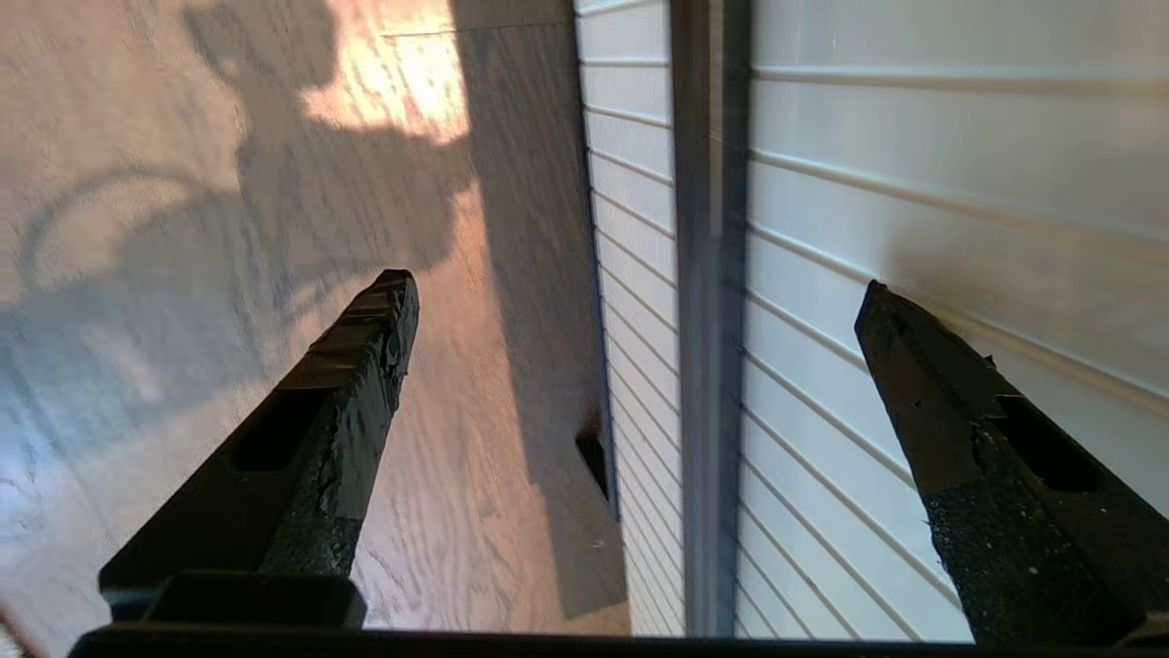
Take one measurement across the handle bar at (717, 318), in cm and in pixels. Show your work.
Real size ≈ 2.2 cm
Opposite edges: (679, 318), (744, 318)
Size in pixels = 744 - 679 = 65 px
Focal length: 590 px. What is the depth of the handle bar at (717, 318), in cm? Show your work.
Depth = focal length · real size / size in pixels = 590 · 2.2 / 65 = 20.0 cm
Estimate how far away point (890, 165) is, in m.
0.12
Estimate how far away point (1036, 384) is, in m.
0.10
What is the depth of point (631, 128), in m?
0.25
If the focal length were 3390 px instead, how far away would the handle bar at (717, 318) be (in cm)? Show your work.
Depth = focal length · real size / size in pixels = 3390 · 2.2 / 65 = 114.7 cm
